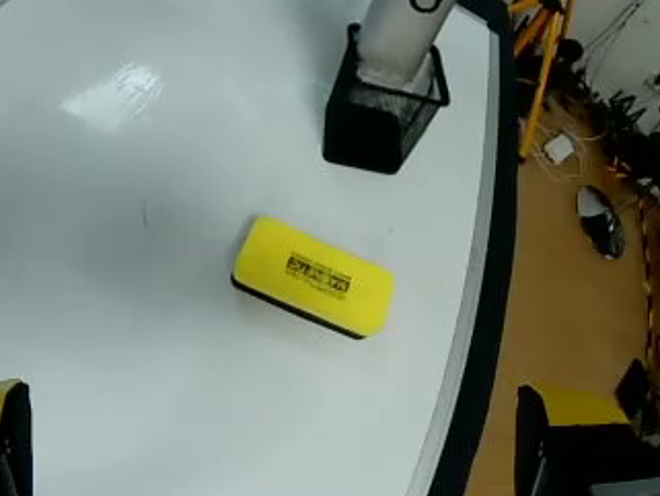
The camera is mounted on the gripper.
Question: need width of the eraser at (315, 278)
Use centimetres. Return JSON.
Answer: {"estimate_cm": 5.4}

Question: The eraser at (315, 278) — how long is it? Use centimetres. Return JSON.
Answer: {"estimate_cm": 11.3}

